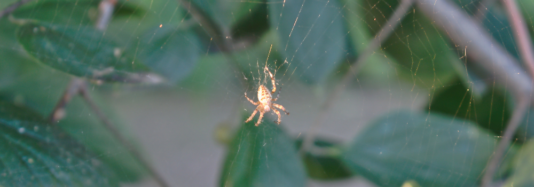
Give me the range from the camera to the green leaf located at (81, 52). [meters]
About 0.141 meters.
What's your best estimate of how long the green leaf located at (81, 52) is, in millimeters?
I'd guess 63 millimeters.
